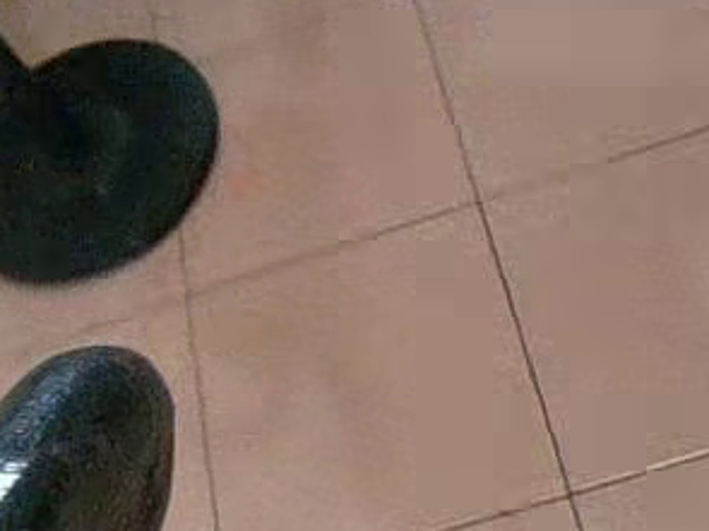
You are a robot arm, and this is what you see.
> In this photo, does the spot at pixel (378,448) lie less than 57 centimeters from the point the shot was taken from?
No.
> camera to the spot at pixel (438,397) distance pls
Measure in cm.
82
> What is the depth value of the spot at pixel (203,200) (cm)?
98
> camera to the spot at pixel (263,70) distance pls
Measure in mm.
1048
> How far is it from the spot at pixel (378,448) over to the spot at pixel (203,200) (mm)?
322
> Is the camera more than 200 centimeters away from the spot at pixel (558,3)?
No.
